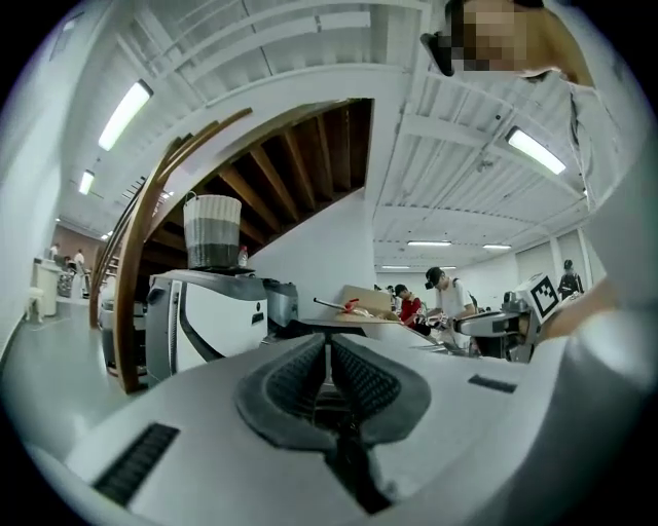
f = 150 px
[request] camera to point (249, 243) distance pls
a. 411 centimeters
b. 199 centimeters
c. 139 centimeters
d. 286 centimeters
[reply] b. 199 centimeters
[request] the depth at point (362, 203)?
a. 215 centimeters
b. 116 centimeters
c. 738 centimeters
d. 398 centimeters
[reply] a. 215 centimeters
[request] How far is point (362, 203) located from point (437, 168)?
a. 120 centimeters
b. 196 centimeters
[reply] a. 120 centimeters
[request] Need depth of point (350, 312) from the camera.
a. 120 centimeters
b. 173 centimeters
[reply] a. 120 centimeters
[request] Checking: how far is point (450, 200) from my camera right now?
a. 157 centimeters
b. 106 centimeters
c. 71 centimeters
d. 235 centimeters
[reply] d. 235 centimeters
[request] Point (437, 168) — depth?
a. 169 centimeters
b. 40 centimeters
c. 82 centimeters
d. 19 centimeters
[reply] a. 169 centimeters
